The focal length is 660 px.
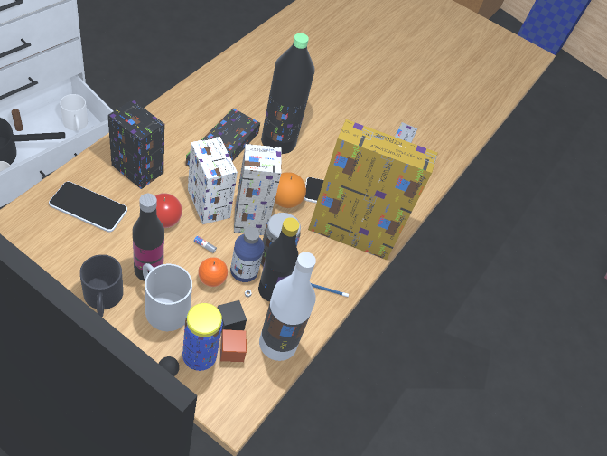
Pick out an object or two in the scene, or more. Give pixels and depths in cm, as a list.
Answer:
- box [370, 188]: 131.2 cm
- bottle [279, 259]: 123.2 cm

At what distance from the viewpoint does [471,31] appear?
6.670ft

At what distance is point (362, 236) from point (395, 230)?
81mm

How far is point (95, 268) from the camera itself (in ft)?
4.18

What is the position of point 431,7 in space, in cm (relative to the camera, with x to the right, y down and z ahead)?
(39.6, -68.3, 207.0)

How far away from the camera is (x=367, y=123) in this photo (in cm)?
171.2

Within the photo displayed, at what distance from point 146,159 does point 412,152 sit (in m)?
0.56

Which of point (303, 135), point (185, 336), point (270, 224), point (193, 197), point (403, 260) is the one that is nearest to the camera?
point (185, 336)

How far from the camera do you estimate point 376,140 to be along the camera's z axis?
1.25 metres

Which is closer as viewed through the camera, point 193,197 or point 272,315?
point 272,315

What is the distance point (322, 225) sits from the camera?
144.6 cm

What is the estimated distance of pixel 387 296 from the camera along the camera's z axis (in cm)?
227.8

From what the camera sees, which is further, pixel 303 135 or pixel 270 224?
pixel 303 135

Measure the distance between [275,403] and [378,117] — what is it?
0.83 m

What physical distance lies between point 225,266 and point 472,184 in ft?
5.25

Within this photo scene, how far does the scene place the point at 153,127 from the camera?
1.35m

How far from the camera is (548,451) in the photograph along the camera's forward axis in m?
2.06

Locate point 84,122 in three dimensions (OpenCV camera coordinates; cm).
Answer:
(-75.9, -36.5, 224.5)
